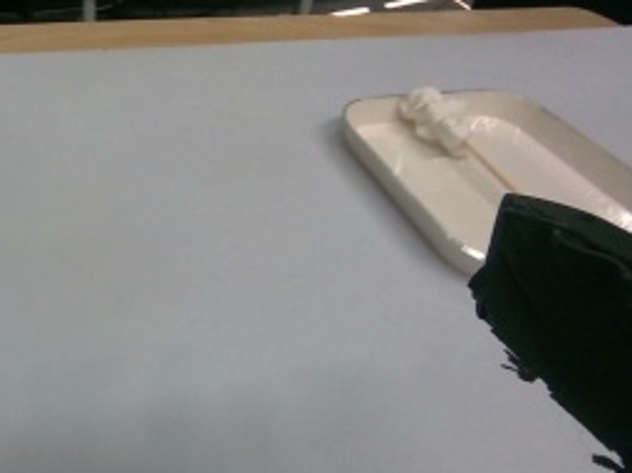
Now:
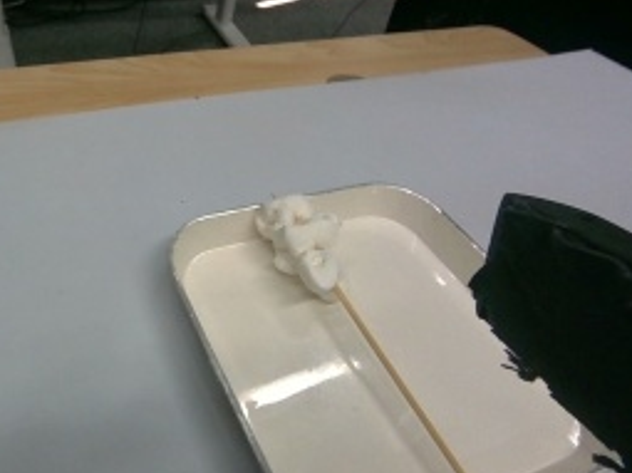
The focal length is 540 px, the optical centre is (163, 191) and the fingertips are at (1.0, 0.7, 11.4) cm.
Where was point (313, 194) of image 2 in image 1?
[443, 89]
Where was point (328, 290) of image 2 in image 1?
[459, 144]
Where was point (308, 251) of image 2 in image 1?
[446, 117]
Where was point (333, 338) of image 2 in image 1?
[463, 178]
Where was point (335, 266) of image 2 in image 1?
[467, 129]
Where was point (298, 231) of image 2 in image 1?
[436, 106]
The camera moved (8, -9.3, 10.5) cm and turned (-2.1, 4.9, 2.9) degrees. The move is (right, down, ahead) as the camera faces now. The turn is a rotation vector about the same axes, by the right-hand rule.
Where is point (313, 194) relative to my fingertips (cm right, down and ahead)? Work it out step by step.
Match in image 1: (443, 89)
Lens distortion: small
Without the rotation = (443, 89) rotated by (2.1, -4.9, -2.9) degrees = (383, 60)
Shift in y = 60 - 194 = -134 px
Pixels from centre = 60 - 191 = -131 px
Depth = (focal length × move down - pixels from centre × move ahead) / shift = (540 × (-9.3) - (-131) × 10.5) / (-134) = (-5022 - (-1375.5)) / (-134) = -3646.5 / (-134) = 27.2 cm
Right of the camera = (x - centre x) × depth / focal length = (313 - 163) × 27.2 / 540 = 7.6 cm
Down from the camera = (y - centre y) × depth / focal length = (194 - 191) × 27.2 / 540 = 0.2 cm
Offset = (right, down, depth) - fingertips = (7.6, 0.2, 27.2) - (1.0, 0.7, 11.4) = (6.6, -0.5, 15.8) cm
Between the fingers? no
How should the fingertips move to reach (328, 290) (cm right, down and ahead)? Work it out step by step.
Match in image 1: (459, 144)
Lens distortion: small
Without the rotation = (459, 144) rotated by (2.1, -4.9, -2.9) degrees = (400, 113)
Shift in y = 113 - 290 = -177 px
Pixels from centre = 113 - 191 = -78 px
Depth = (focal length × move down - pixels from centre × move ahead) / shift = (540 × (-9.3) - (-78) × 10.5) / (-177) = (-5022 - (-819)) / (-177) = -4203 / (-177) = 23.7 cm
Right of the camera = (x - centre x) × depth / focal length = (328 - 163) × 23.7 / 540 = 7.2 cm
Down from the camera = (y - centre y) × depth / focal length = (290 - 191) × 23.7 / 540 = 4.3 cm
Offset = (right, down, depth) - fingertips = (7.2, 4.3, 23.7) - (1.0, 0.7, 11.4) = (6.2, 3.6, 12.3) cm
Between the fingers? no
